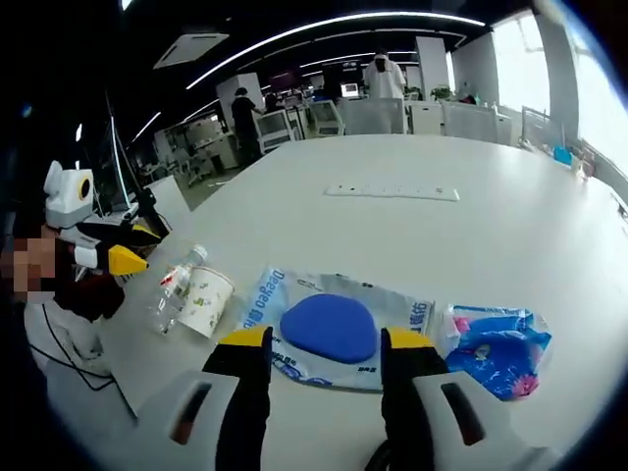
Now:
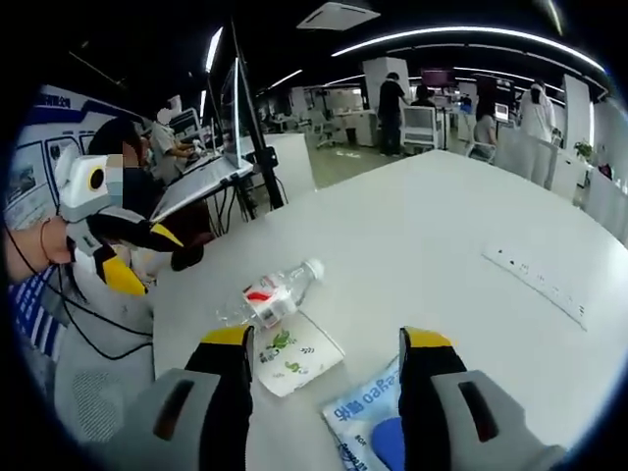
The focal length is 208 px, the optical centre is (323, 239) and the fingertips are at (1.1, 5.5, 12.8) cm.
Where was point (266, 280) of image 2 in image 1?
[169, 269]
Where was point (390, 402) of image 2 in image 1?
[280, 302]
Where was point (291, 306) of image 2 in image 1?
[190, 276]
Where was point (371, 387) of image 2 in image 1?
[258, 294]
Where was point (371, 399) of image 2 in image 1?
[263, 304]
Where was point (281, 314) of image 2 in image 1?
[185, 286]
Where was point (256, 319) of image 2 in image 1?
[172, 297]
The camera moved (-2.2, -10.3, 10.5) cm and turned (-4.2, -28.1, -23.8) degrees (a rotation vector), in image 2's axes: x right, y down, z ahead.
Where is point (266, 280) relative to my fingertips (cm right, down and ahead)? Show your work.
In image 1: (169, 269)
Lens distortion: too large to triangulate
Depth by eye ≈ 25.9 cm
Right of the camera ≈ -7.4 cm
Down from the camera ≈ 5.3 cm
From the fingertips = (right, down, depth) − fingertips = (-7.4, 5.3, 25.9) − (1.1, 5.5, 12.8) = (-8.5, -0.2, 13.1) cm
Between the fingers? no
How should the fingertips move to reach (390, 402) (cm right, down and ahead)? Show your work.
In image 1: (280, 302)
Lens distortion: too large to triangulate
Depth by eye ≈ 14.8 cm
Right of the camera ≈ 6.5 cm
Down from the camera ≈ 16.1 cm
From the fingertips = (right, down, depth) − fingertips = (6.5, 16.1, 14.8) − (1.1, 5.5, 12.8) = (5.4, 10.6, 2.0) cm
Between the fingers? no
